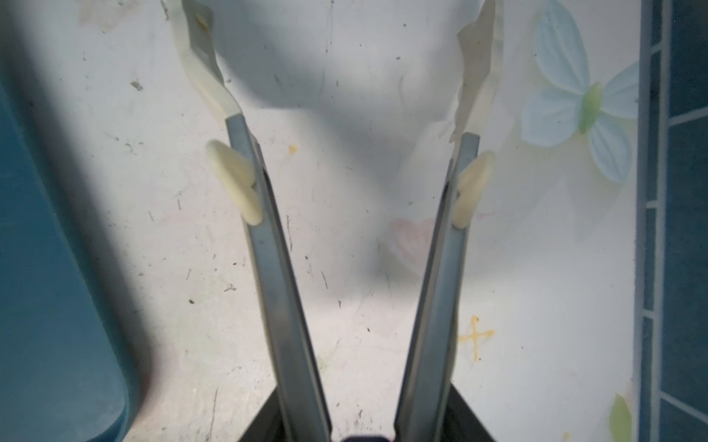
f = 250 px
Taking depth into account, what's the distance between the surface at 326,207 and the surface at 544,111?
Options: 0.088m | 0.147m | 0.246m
0.147m
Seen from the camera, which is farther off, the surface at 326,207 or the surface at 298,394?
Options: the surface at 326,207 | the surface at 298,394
the surface at 326,207
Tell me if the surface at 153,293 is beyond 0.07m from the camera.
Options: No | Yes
Yes
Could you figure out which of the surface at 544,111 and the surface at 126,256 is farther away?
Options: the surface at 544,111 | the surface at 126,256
the surface at 544,111
